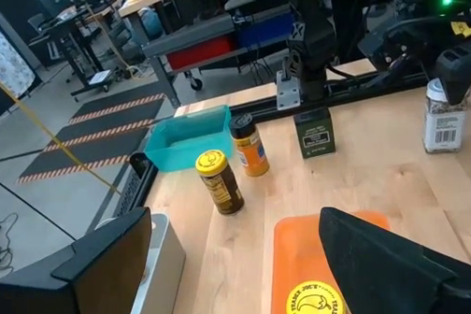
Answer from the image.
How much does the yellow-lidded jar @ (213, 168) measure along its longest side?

Around 11.2 centimeters.

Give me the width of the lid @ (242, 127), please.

Around 4.2 centimeters.

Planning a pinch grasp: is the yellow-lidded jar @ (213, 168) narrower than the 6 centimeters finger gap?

Yes.

